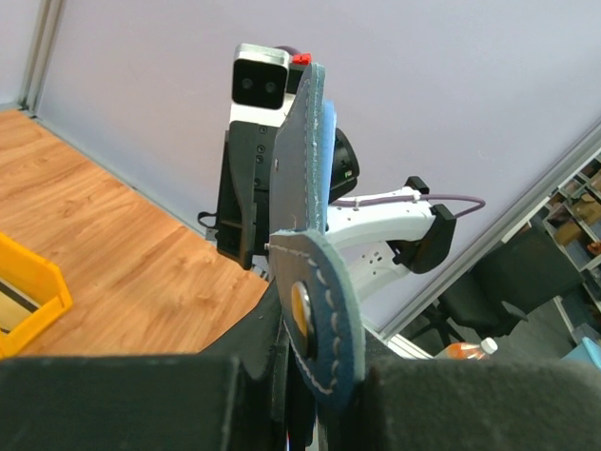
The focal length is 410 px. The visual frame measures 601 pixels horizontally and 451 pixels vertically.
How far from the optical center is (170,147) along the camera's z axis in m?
0.950

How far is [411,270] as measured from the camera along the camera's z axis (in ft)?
1.999

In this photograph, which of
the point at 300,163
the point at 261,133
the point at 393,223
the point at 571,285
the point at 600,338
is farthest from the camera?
the point at 600,338

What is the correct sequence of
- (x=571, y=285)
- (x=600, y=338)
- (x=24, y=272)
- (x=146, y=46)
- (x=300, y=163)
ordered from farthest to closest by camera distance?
1. (x=600, y=338)
2. (x=571, y=285)
3. (x=146, y=46)
4. (x=24, y=272)
5. (x=300, y=163)

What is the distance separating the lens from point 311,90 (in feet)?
0.346

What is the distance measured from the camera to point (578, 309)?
4.644 metres

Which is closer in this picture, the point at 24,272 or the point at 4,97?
the point at 24,272

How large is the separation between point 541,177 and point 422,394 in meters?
0.901

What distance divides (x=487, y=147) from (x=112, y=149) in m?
0.837

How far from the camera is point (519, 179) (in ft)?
2.650

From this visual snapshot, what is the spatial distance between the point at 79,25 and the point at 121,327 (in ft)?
2.132

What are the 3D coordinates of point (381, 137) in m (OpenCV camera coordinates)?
(0.165, -0.178, 0.833)

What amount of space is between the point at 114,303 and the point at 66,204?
0.789 feet

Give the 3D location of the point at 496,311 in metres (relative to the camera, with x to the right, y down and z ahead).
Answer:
(1.158, 0.508, 2.380)

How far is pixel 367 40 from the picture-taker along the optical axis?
2.506 feet

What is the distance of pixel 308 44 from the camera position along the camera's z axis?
0.789 meters

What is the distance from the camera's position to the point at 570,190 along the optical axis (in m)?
5.746

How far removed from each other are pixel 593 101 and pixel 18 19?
43.45 inches

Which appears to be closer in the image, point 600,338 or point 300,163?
point 300,163

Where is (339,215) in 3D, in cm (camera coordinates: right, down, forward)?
(4.7, -1.2, 50.0)

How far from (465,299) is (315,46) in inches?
79.68

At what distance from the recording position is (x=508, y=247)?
262.8 cm

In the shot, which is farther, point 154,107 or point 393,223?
point 154,107
